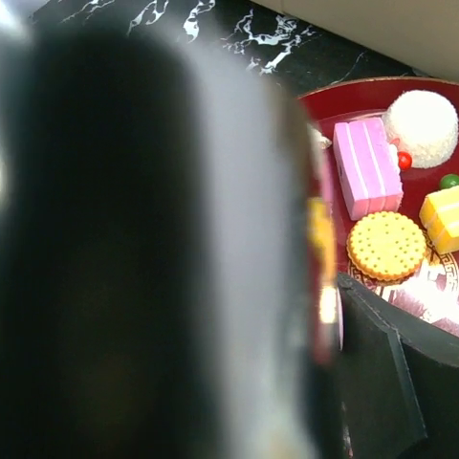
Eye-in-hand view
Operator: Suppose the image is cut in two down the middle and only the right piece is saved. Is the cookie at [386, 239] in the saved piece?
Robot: yes
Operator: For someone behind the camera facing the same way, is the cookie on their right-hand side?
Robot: yes
